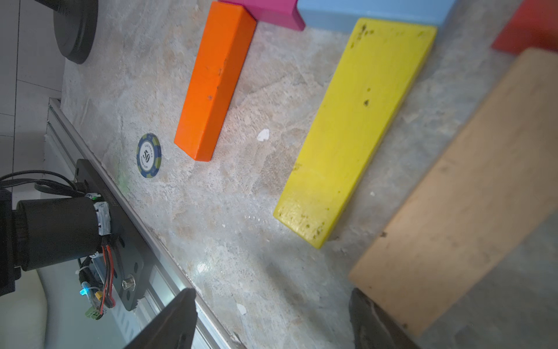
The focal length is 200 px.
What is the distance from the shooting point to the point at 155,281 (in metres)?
0.19

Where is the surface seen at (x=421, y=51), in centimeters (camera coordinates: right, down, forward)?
(5.3, -4.4, 6.9)

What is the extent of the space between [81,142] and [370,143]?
0.40 m

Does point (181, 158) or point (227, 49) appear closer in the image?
point (227, 49)

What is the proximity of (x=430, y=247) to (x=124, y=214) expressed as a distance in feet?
0.87

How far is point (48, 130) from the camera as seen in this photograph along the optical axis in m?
0.39

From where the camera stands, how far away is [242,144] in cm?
13.1

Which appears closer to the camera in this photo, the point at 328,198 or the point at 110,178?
the point at 328,198

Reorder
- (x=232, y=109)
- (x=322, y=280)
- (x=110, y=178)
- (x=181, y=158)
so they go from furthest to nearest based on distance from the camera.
1. (x=110, y=178)
2. (x=181, y=158)
3. (x=232, y=109)
4. (x=322, y=280)

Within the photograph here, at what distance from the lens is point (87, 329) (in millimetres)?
290

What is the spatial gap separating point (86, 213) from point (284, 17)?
0.26m

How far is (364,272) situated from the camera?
8.1 centimetres

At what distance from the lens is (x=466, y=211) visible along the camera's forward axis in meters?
0.07

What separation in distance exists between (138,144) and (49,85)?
0.35 meters

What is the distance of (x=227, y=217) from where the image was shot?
141mm

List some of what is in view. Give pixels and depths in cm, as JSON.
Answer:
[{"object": "plain wood block", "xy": [452, 197], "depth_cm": 6.7}]

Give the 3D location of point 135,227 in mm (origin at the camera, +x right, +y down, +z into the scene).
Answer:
(-143, 43, 207)

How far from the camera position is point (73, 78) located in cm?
30.9
